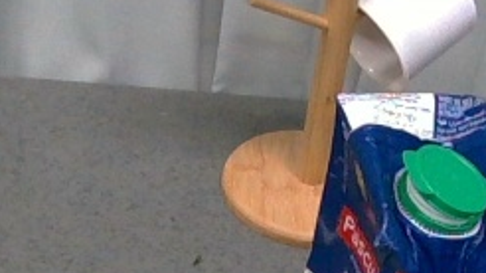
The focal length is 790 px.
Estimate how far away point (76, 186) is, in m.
0.59
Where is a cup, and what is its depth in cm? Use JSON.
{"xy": [417, 10], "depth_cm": 50.6}
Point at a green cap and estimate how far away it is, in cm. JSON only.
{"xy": [445, 190], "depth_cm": 27.1}
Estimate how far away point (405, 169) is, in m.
0.28
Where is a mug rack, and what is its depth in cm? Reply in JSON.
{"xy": [273, 175], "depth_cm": 59.2}
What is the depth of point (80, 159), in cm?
61.5
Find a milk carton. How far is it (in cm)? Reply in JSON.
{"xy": [417, 240], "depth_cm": 27.1}
